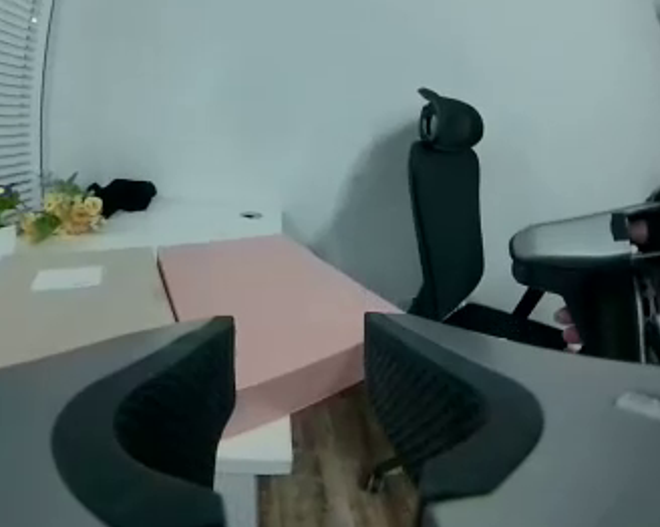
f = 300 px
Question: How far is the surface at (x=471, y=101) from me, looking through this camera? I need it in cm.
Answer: 92.1cm

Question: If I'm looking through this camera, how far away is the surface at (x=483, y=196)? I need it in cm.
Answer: 107.7cm

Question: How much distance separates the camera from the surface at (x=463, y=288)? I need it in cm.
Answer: 90.5cm

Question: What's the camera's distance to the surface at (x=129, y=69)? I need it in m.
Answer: 0.683m

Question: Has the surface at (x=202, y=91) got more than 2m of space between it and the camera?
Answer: Nope

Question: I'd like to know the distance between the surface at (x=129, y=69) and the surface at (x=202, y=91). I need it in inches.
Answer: 10.0in

